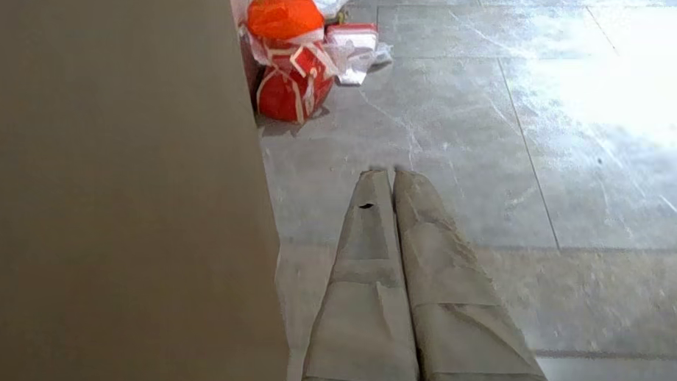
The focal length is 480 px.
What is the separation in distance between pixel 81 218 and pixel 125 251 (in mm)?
52

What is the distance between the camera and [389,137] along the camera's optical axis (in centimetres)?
133.2

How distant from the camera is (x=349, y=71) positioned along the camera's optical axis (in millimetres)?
1552

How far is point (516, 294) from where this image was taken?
0.95 meters

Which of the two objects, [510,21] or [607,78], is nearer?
[607,78]

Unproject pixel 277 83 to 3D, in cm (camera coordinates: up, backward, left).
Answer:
(29.6, -135.0, 17.2)

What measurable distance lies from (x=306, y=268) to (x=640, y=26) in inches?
62.74

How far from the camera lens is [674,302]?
0.92 m

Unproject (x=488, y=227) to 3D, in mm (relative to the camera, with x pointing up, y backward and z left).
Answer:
(-85, -1080, -340)

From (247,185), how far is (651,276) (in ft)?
2.82

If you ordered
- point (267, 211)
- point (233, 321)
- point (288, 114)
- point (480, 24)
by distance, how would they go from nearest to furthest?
1. point (233, 321)
2. point (267, 211)
3. point (288, 114)
4. point (480, 24)

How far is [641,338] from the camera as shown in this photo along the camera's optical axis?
0.87 metres

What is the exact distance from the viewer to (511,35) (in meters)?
1.73

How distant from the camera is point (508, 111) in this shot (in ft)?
4.60

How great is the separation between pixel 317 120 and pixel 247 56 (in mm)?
261

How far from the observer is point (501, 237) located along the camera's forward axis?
1061mm

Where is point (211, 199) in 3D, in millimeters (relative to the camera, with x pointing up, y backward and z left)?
(-10, -479, 126)

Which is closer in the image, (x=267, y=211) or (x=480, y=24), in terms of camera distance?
(x=267, y=211)

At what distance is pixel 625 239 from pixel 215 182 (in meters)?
0.94

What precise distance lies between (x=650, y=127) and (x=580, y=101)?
200 mm

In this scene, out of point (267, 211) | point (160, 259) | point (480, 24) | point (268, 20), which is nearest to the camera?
point (160, 259)

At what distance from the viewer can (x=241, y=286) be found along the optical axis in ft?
1.92

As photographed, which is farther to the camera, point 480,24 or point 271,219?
point 480,24
